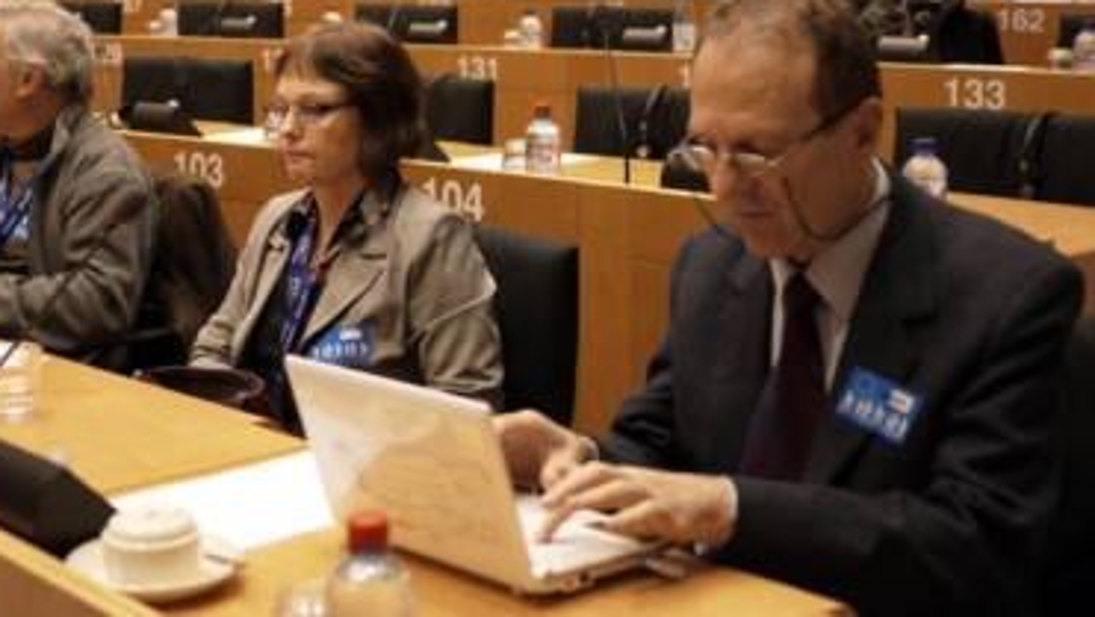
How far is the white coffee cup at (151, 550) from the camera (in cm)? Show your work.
Edge pixels: (101, 540), (200, 540)
Physical span ~ 9.9 cm
Span in the image = 200 - 101 = 99 px
Focal length ~ 1870 px
Distance from the camera = focal length * physical span / span in the image = 1870 * 9.9 / 99 = 187.0 cm
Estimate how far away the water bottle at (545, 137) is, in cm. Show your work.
Edge pixels: (543, 100), (543, 174)
Physical span ~ 19.0 cm
Span in the image = 174 - 100 = 74 px
Distance from the camera = focal length * physical span / span in the image = 1870 * 19.0 / 74 = 480.1 cm
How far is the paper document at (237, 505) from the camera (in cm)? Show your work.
Edge pixels: (117, 507), (315, 458)
Physical span ~ 24.1 cm
Span in the image = sqrt((315 - 117)**2 + (507 - 458)**2) = 204 px
Distance from the camera = focal length * physical span / span in the image = 1870 * 24.1 / 204 = 220.9 cm
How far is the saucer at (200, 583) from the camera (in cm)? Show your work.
Edge pixels: (65, 564), (241, 559)
Physical span ~ 17.7 cm
Span in the image = sqrt((241 - 65)**2 + (564 - 559)**2) = 176 px
Distance from the camera = focal length * physical span / span in the image = 1870 * 17.7 / 176 = 188.1 cm
